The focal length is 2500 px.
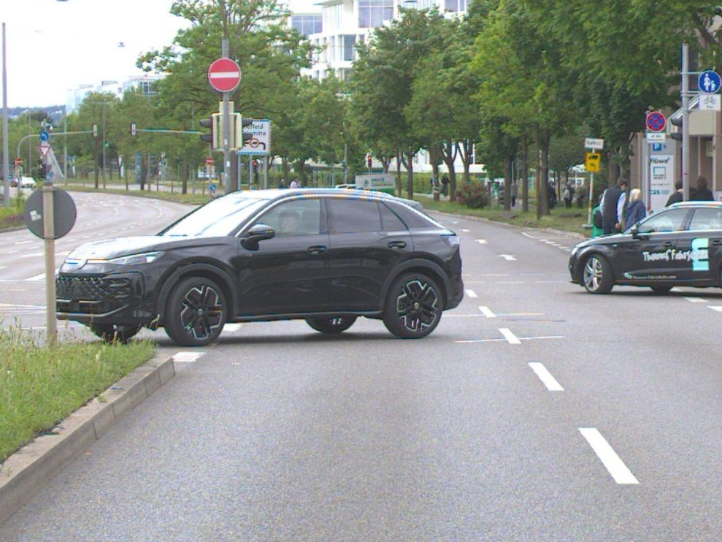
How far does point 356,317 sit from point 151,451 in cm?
1104

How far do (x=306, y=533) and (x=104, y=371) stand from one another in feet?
20.3

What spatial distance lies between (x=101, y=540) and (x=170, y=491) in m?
1.78

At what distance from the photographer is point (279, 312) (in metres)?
25.2

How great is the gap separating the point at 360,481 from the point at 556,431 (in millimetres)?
3271

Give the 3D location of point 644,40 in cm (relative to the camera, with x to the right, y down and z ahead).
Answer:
(681, -549, 5983)

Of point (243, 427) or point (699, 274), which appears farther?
point (699, 274)

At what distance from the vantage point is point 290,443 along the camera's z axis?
1512cm

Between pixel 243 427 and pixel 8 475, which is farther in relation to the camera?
pixel 243 427

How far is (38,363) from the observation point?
1713 centimetres

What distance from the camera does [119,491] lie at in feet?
41.9

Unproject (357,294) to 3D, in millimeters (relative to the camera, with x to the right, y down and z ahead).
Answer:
(-37, 240, 25500)

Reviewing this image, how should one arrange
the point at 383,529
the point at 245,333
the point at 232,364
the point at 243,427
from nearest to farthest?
the point at 383,529
the point at 243,427
the point at 232,364
the point at 245,333

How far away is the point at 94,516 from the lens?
11774 mm

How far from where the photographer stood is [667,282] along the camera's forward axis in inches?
1469

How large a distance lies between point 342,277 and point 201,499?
13057mm

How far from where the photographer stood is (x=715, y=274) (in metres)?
36.6

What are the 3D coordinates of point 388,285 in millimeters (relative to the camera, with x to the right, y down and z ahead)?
(286, 145, 25695)

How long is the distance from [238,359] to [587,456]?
8.37m

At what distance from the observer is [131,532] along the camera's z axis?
11.2 meters

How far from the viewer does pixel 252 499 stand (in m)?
12.5

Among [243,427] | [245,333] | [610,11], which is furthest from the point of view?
[610,11]

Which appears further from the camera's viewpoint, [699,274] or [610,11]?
[610,11]
